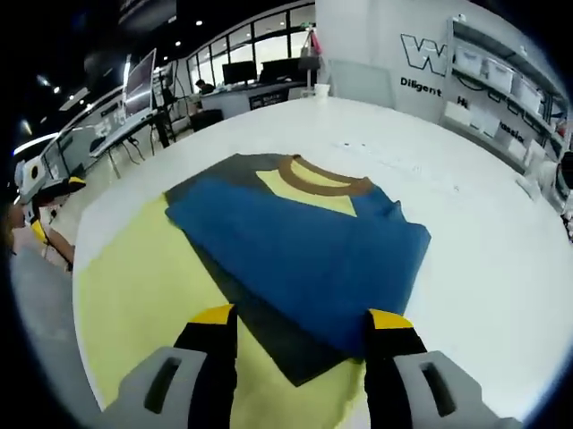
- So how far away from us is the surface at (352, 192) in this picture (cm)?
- Roughly 22.9 cm from the viewpoint.
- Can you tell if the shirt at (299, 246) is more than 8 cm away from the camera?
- yes
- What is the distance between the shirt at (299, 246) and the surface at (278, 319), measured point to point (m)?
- Around 0.070 m.
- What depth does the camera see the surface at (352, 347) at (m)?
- Estimated at 0.108 m.
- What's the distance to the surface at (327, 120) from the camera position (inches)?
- Around 18.8 in.
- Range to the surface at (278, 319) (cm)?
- Maybe 13.0 cm.
